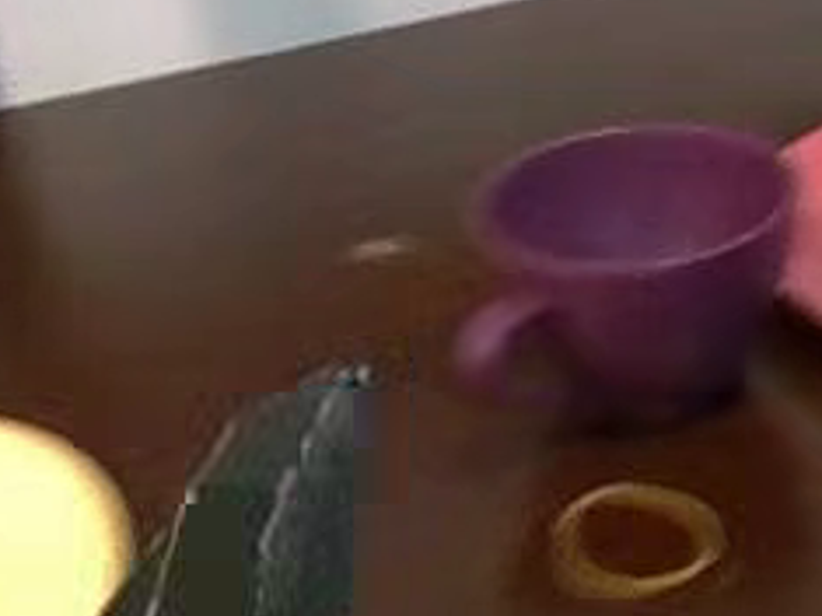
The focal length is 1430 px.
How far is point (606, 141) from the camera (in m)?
0.413
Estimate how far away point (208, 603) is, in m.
0.078
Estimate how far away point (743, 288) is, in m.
0.360
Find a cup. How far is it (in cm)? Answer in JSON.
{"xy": [687, 215], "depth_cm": 40.8}
